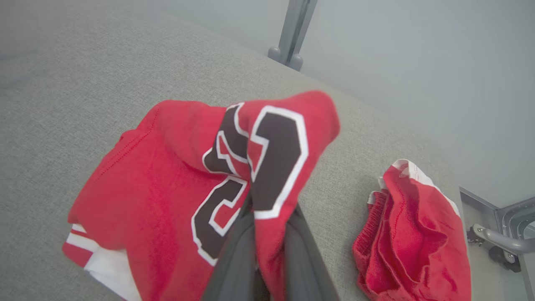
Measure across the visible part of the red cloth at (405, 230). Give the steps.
True span ≈ 10.7 cm
Endpoints: (363, 230), (463, 230)
Span in pixels = 463 − 363 = 100 px
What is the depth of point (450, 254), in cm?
18.8
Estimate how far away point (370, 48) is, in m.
0.546
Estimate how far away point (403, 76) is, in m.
0.562
